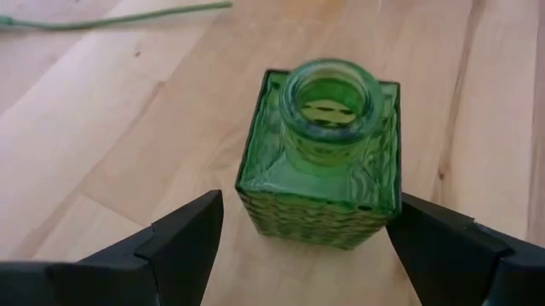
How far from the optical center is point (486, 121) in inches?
7.01

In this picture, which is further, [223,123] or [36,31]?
[36,31]

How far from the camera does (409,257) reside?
0.087 metres

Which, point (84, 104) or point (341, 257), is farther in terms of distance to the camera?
point (84, 104)

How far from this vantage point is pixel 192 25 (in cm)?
22.9

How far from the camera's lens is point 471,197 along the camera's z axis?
155mm

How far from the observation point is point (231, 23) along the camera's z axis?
22.9 cm

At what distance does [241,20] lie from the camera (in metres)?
0.230

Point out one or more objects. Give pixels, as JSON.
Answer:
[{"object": "green vase", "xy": [323, 157]}]

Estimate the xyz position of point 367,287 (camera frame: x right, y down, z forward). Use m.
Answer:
(0.046, 0.066, 0.137)

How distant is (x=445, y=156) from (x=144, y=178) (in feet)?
0.606

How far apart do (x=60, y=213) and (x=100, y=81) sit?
10.1 centimetres

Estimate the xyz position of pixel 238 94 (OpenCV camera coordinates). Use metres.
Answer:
(-0.026, -0.043, 0.194)

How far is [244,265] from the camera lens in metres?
0.143

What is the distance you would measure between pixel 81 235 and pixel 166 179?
0.054m

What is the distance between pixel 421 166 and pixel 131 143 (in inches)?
7.21

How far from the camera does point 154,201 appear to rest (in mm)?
161
